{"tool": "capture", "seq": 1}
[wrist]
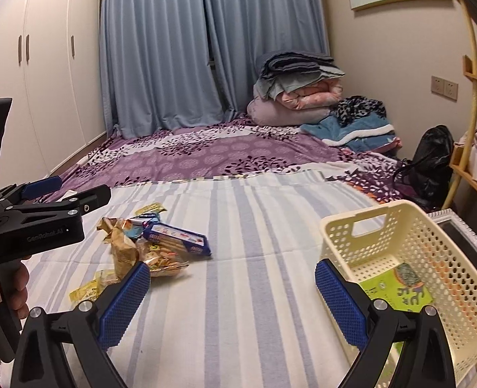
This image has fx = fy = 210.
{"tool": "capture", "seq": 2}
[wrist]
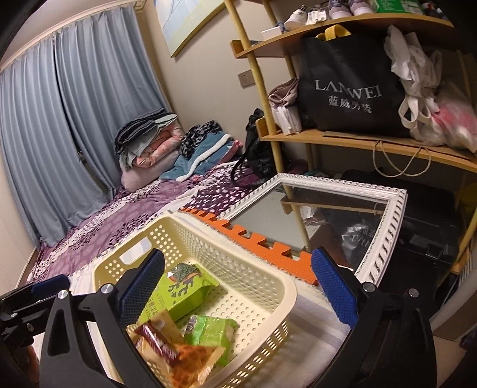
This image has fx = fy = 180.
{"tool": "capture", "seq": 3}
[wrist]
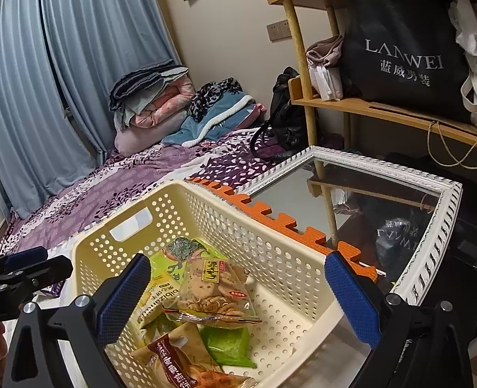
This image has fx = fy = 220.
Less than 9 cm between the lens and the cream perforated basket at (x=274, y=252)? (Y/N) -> N
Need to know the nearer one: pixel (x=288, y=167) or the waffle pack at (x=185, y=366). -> Looks like the waffle pack at (x=185, y=366).
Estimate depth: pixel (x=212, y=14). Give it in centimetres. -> The depth is 100.3 cm.
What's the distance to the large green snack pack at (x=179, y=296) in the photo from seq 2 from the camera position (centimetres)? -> Roughly 22.8 cm from the viewpoint.
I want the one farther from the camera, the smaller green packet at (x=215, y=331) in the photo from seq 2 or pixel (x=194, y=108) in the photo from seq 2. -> Pixel (x=194, y=108) in the photo from seq 2, by depth.
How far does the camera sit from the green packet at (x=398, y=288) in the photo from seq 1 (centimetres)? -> 19.1 cm, roughly.
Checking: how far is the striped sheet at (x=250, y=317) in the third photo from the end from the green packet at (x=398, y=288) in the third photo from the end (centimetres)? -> Estimated: 20.5 cm.
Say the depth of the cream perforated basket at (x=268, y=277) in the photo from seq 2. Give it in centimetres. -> I'd estimate 15.5 cm.
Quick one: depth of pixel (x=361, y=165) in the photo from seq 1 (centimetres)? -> I'd estimate 81.0 cm.
